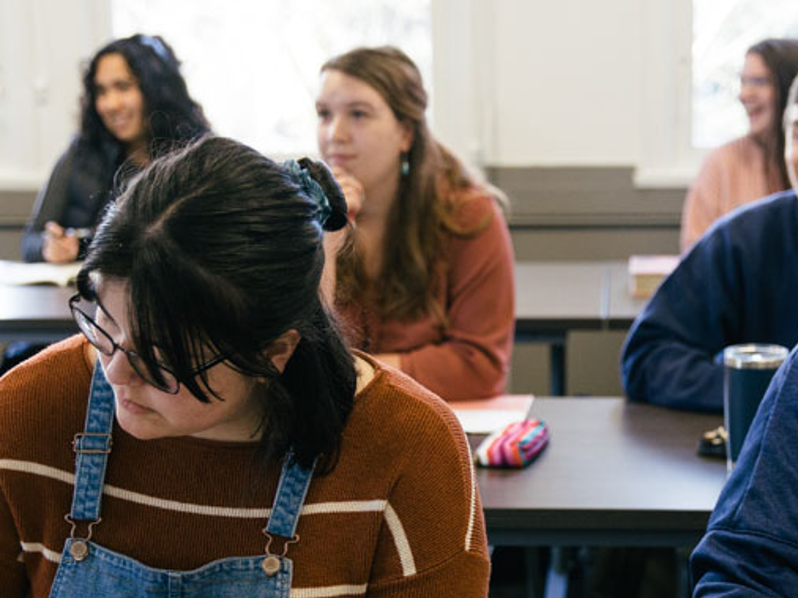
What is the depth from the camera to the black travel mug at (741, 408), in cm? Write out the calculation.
Edge pixels: (787, 348), (728, 466)
True span parallel to the image plane ≈ 17.0 cm
Span in pixels = √((787 - 728)² + (466 - 348)²) = 132 px
Focal length ≈ 1700 px
Distance from the camera = focal length · true span / span in pixels = 1700 · 17.0 / 132 = 218.9 cm
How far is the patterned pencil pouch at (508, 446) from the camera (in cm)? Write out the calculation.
Edge pixels: (478, 466), (545, 423)
True span parallel to the image plane ≈ 11.8 cm
Span in pixels = √((545 - 478)² + (466 - 423)²) = 80 px
Distance from the camera = focal length · true span / span in pixels = 1700 · 11.8 / 80 = 250.8 cm
